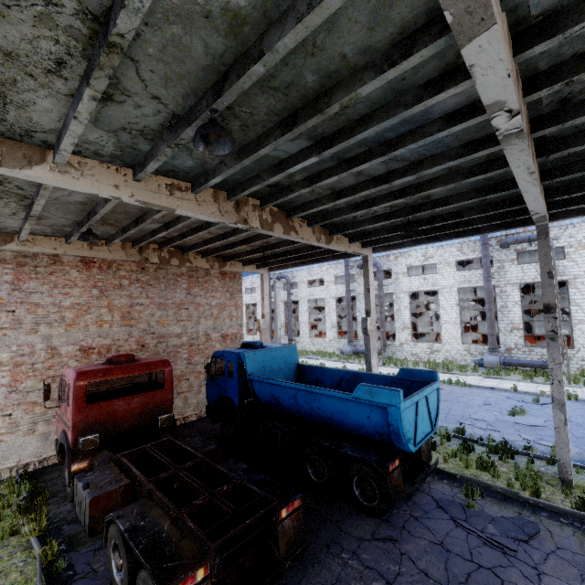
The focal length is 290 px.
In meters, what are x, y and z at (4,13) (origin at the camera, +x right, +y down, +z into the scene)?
(-2.74, -2.65, 2.78)

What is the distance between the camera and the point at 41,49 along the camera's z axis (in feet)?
10.5

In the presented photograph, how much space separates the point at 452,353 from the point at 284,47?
2921 centimetres

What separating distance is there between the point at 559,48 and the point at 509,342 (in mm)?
25841

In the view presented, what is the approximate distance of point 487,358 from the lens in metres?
23.8

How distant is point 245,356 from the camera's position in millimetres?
10805

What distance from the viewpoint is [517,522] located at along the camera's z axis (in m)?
6.89

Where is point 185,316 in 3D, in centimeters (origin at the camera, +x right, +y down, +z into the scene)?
(-539, 122, 1469)

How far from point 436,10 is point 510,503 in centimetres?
1055

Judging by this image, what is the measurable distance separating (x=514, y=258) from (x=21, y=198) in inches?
1179

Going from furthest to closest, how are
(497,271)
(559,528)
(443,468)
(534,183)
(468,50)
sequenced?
1. (497,271)
2. (443,468)
3. (559,528)
4. (534,183)
5. (468,50)

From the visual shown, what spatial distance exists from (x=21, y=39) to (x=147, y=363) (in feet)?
28.0

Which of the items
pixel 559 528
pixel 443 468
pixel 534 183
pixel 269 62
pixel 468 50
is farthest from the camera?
pixel 443 468

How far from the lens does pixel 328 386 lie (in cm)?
1128

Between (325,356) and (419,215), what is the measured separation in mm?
25280

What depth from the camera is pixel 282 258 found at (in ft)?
47.4

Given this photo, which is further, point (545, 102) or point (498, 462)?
point (498, 462)

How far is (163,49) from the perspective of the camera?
332 centimetres

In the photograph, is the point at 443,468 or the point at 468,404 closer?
the point at 443,468

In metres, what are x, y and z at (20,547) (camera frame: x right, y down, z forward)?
(-6.26, 5.88, 6.73)

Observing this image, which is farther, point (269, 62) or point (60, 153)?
point (60, 153)

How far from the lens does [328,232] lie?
1084cm

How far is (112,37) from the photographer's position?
2.80m
